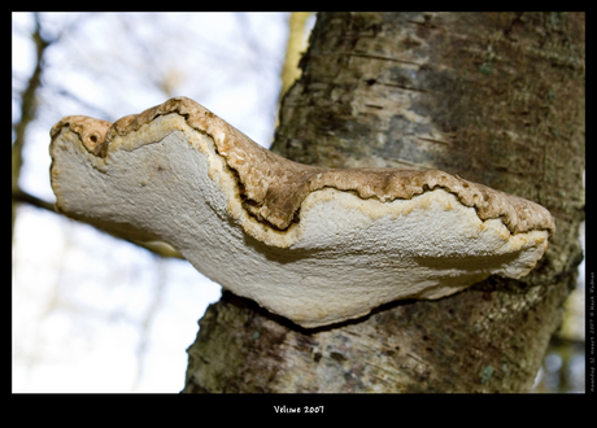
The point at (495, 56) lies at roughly 335 mm from the camera.
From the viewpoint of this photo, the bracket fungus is 227 mm away.
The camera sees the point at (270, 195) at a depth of 234 mm.
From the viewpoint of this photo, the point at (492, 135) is 327 mm away.
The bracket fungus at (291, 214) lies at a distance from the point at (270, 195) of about 13 mm.
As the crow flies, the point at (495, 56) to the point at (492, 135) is 42 mm.
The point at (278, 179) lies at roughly 237 mm from the camera.
